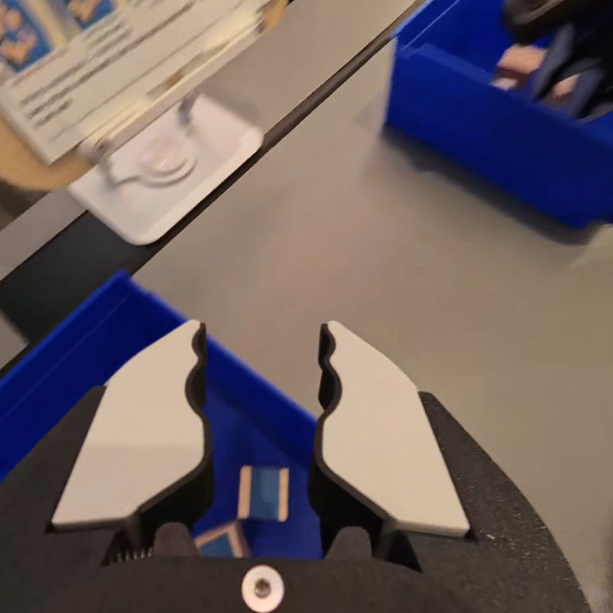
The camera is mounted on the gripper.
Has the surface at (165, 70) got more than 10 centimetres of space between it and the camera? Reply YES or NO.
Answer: YES
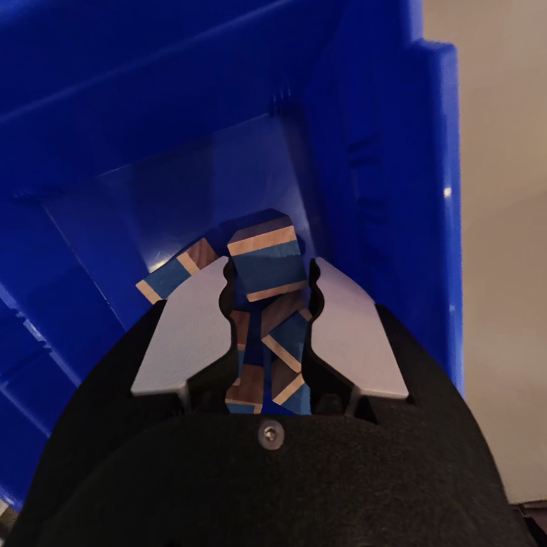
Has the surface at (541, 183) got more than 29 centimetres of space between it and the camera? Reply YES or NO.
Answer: NO
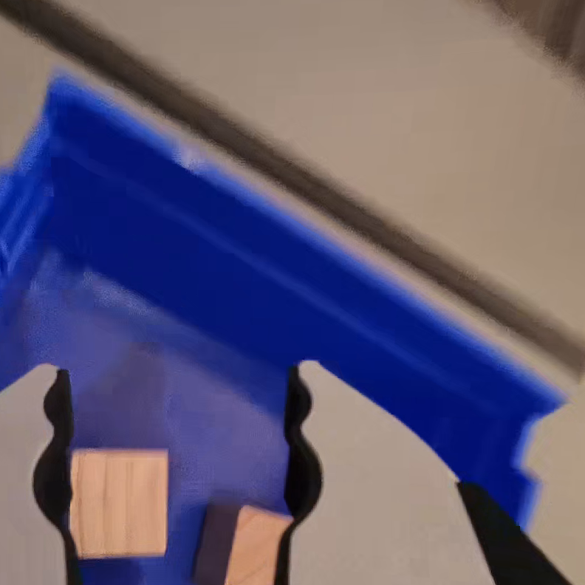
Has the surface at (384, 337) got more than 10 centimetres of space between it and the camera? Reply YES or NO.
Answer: YES
